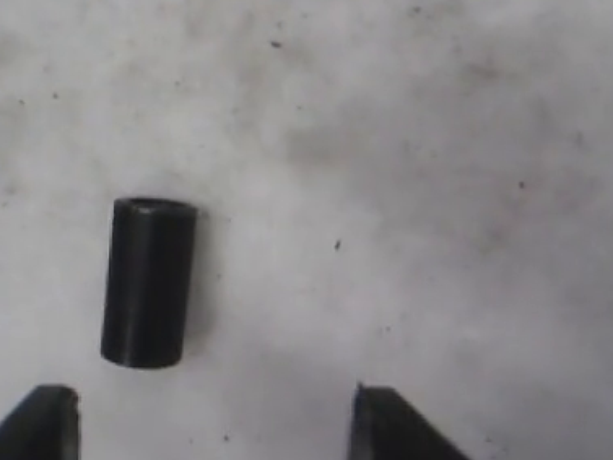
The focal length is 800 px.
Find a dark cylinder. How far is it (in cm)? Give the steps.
Pixel: (152, 230)
Opposite edges: (108, 279), (189, 287)
Size in the image = √((189 - 108)² + (287 - 279)²) = 81 px
Real size ≈ 1.7 cm
Depth = focal length · real size / size in the image = 800 · 1.7 / 81 = 16.8 cm
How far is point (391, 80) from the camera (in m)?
0.169
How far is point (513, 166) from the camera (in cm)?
16.9
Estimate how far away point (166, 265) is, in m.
0.166
